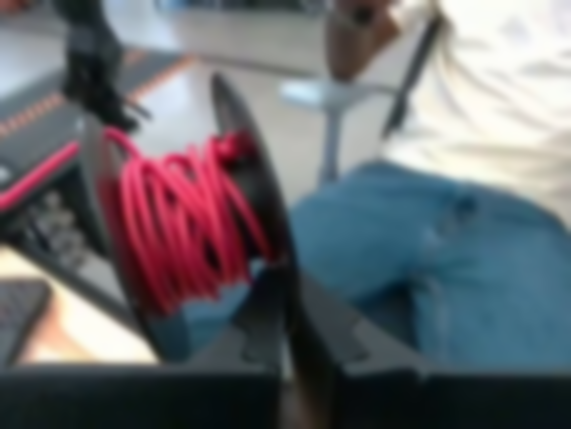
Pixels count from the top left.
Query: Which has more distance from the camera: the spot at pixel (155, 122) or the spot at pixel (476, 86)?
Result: The spot at pixel (155, 122)
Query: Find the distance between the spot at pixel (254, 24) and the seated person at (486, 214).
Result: 300.4 cm
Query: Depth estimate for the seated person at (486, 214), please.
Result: 61.1 cm
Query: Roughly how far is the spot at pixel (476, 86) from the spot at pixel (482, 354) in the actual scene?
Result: 43.5 cm
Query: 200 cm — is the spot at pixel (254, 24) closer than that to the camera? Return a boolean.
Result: False
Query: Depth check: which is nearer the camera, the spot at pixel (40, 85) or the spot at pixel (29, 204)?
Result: The spot at pixel (29, 204)
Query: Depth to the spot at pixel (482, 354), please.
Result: 45.7 cm
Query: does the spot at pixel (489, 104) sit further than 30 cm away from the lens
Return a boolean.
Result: True
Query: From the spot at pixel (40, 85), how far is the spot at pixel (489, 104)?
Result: 302.7 cm
